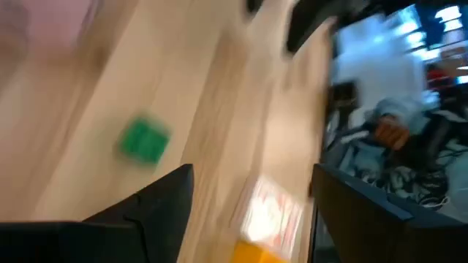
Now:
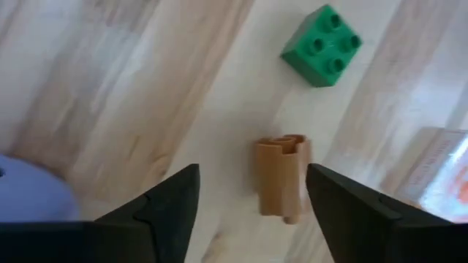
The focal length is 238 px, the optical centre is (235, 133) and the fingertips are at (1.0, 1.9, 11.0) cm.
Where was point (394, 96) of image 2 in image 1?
[210, 160]
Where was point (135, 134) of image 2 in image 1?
out of view
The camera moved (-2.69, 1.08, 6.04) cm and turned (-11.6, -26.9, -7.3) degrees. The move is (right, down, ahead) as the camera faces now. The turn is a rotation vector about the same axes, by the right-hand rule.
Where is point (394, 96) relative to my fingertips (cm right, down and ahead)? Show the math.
Same point in image 1: (210, 160)
Lens distortion: small
Without the rotation = (210, 160) rotated by (11.6, 26.9, 7.3) degrees = (326, 115)
Parallax in x = 326 − 394 = -68 px
Pixels from centre = 326 − 235 = 91 px
Depth = (focal length × move right − pixels from centre × move ahead) ÷ parallax = (238 × (-2.69) − 91 × 6.04) ÷ (-68) = (-640.22 − 549.64) ÷ (-68) = -1189.86 ÷ (-68) = 17.5 cm
Right of the camera ≈ 11.9 cm
Down from the camera ≈ -2.8 cm
From the fingertips = (right, down, depth) − fingertips = (11.9, -2.8, 17.5) − (1.0, 1.9, 11.0) = (10.9, -4.7, 6.5) cm
Between the fingers? no
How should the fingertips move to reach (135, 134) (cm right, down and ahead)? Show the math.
Same point in image 1: out of view, so can't triangulate
Depth ≈ 12.7 cm
Right of the camera = (x − centre x) × depth ÷ focal length = (135 − 235) × 12.7 ÷ 238 = -5.3 cm
Down from the camera = (y − centre y) × depth ÷ focal length = (134 − 133) × 12.7 ÷ 238 = 0.1 cm
From the fingertips = (right, down, depth) − fingertips = (-5.3, 0.1, 12.7) − (1.0, 1.9, 11.0) = (-6.3, -1.8, 1.7) cm
Between the fingers? no
